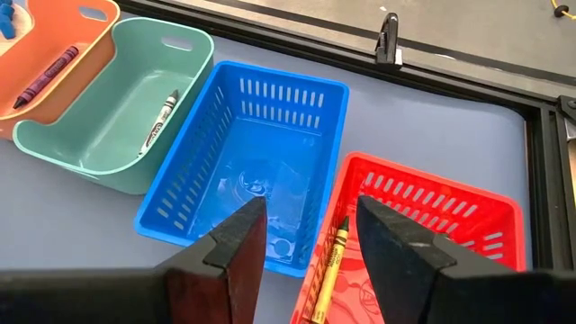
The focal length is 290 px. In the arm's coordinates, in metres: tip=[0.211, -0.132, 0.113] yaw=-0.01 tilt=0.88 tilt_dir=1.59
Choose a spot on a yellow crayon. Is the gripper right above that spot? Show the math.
Yellow crayon: pixel (331, 268)
Where the gripper would land: (309, 252)
Offset right in the image ≈ 0.017 m
Offset up in the image ≈ -0.001 m
Image right, in the arm's axes = (cos(yaw), sin(yaw)) = (cos(-0.01), sin(-0.01)) = (1.000, -0.010)
Image up, in the arm's axes = (-sin(yaw), cos(yaw)) = (0.010, 1.000)
Move = offset right × image right + offset up × image up = 0.017 × (1.000, -0.010) + (-0.001) × (0.010, 1.000) = (0.017, -0.001) m
Goal = tip + move = (0.211, -0.132) + (0.017, -0.001) = (0.228, -0.133) m
Distance to move = √(0.017² + (-0.001)²) = 0.017 m
Lined up (within 0.02 m)? 0.017 < 0.02, so yes
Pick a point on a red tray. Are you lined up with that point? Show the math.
Red tray: pixel (432, 216)
Where the gripper would land: (309, 252)
Offset right in the image ≈ 0.094 m
Offset up in the image ≈ 0.035 m
Image right, in the arm's axes = (cos(yaw), sin(yaw)) = (cos(-0.01), sin(-0.01)) = (1.000, -0.010)
Image up, in the arm's axes = (-sin(yaw), cos(yaw)) = (0.010, 1.000)
Move = offset right × image right + offset up × image up = 0.094 × (1.000, -0.010) + 0.035 × (0.010, 1.000) = (0.094, 0.034) m
Goal = tip + move = (0.211, -0.132) + (0.094, 0.034) = (0.305, -0.098) m
Distance to move = √(0.094² + 0.034²) = 0.100 m
Lined up (within 0.02 m)? 0.100 ≥ 0.02, so no
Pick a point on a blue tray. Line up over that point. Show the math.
Blue tray: pixel (256, 154)
Where the gripper would land: (309, 252)
Offset right in the image ≈ -0.042 m
Offset up in the image ≈ 0.099 m
Image right, in the arm's axes = (cos(yaw), sin(yaw)) = (cos(-0.01), sin(-0.01)) = (1.000, -0.010)
Image up, in the arm's axes = (-sin(yaw), cos(yaw)) = (0.010, 1.000)
Move = offset right × image right + offset up × image up = -0.042 × (1.000, -0.010) + 0.099 × (0.010, 1.000) = (-0.041, 0.099) m
Goal = tip + move = (0.211, -0.132) + (-0.041, 0.099) = (0.170, -0.033) m
Distance to move = √((-0.041)² + 0.099²) = 0.107 m
Lined up before the move (within 0.02 m)? 0.107 ≥ 0.02, so no
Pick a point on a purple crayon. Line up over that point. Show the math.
Purple crayon: pixel (45, 76)
Where the gripper would land: (309, 252)
Offset right in the image ≈ -0.259 m
Offset up in the image ≈ 0.179 m
Image right, in the arm's axes = (cos(yaw), sin(yaw)) = (cos(-0.01), sin(-0.01)) = (1.000, -0.010)
Image up, in the arm's axes = (-sin(yaw), cos(yaw)) = (0.010, 1.000)
Move = offset right × image right + offset up × image up = -0.259 × (1.000, -0.010) + 0.179 × (0.010, 1.000) = (-0.257, 0.182) m
Goal = tip + move = (0.211, -0.132) + (-0.257, 0.182) = (-0.046, 0.050) m
Distance to move = √((-0.257)² + 0.182²) = 0.315 m
Lined up before the move (within 0.02 m)? 0.315 ≥ 0.02, so no
